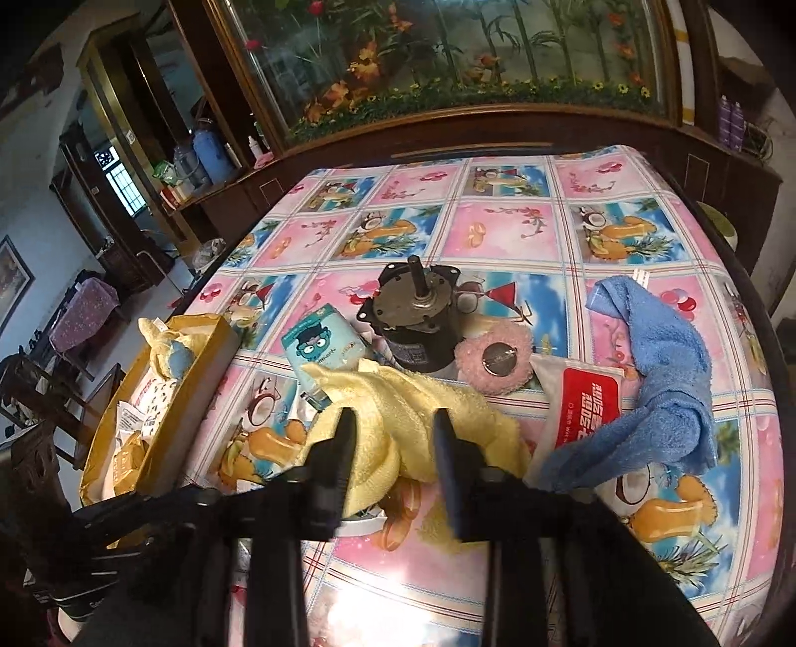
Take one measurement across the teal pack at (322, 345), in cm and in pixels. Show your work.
Real span ≈ 5.6 cm
Edges: (291, 367), (352, 326)
Span in the image = √((352 − 291)² + (367 − 326)²) = 73 px
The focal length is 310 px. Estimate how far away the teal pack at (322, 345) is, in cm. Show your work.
Depth = focal length × real span / span in the image = 310 × 5.6 / 73 = 23.8 cm
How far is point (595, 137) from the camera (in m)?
0.78
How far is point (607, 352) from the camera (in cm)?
19.3
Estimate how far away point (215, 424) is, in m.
0.26
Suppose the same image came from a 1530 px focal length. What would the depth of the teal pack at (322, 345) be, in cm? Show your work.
Depth = focal length × real span / span in the image = 1530 × 5.6 / 73 = 117.4 cm
